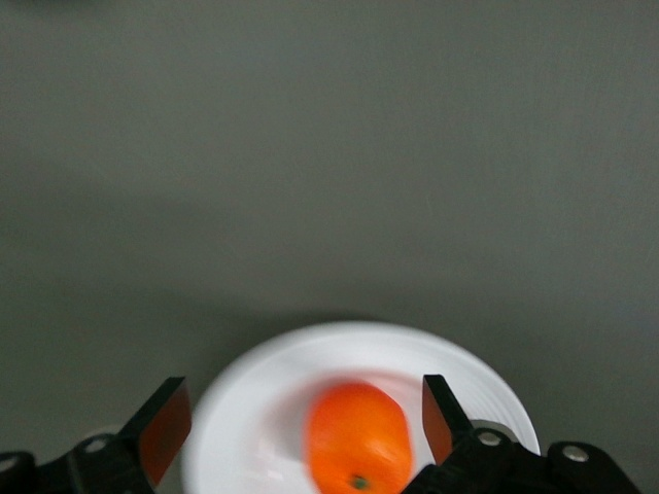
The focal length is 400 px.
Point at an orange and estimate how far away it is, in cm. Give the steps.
Location: (357, 448)
Edge pixels: (304, 437), (409, 437)
Size in pixels = 409 − 304 = 105 px
Real size ≈ 6.0 cm
Distance from the camera = focal length × real size / size in pixels = 400 × 6.0 / 105 = 22.9 cm
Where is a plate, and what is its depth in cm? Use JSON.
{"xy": [241, 448], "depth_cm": 25.6}
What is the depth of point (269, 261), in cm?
25.2
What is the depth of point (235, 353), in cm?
26.9
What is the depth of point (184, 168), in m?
0.239
